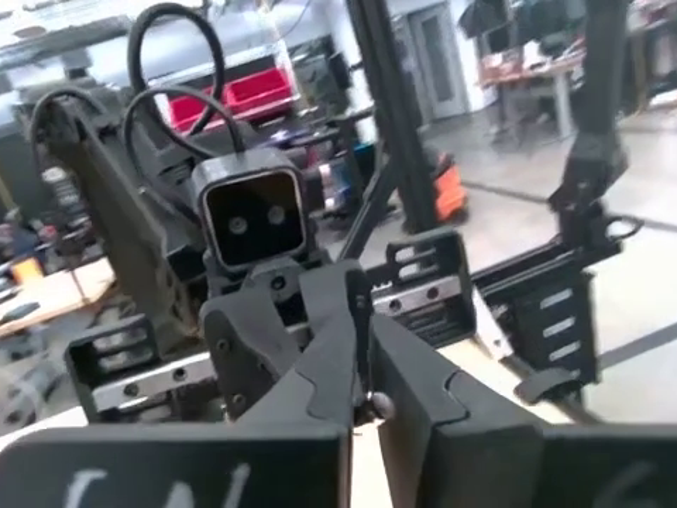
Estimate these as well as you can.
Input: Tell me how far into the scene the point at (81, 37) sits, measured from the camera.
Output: 3713 millimeters
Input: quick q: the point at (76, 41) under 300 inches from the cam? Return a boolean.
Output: true
